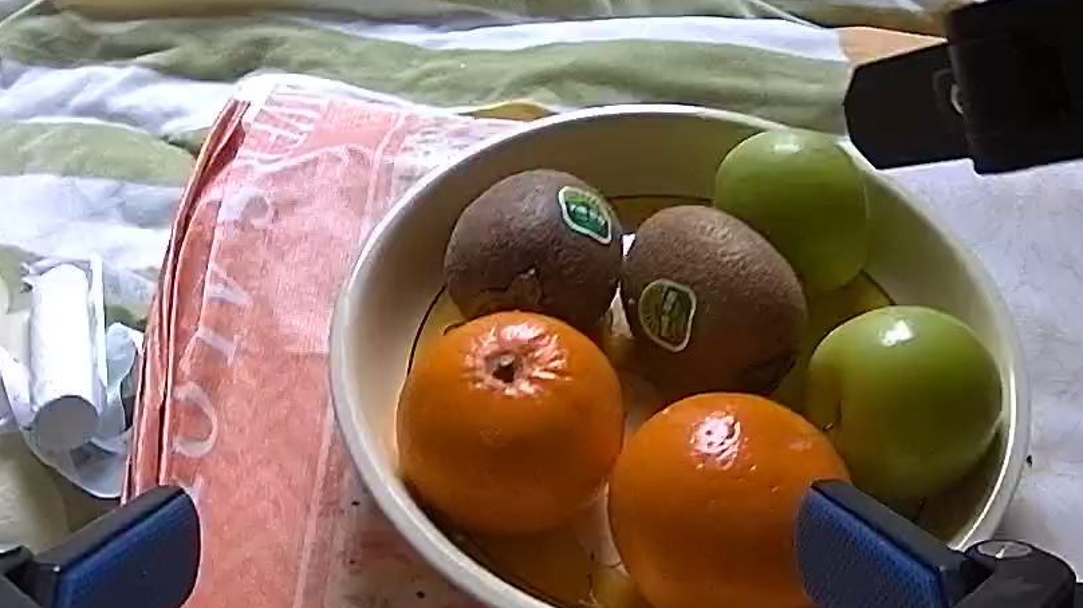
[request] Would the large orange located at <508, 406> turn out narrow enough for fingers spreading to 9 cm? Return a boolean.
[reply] true
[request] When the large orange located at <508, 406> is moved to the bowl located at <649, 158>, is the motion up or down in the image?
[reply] up
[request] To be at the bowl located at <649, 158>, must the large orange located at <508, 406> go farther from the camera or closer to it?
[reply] farther
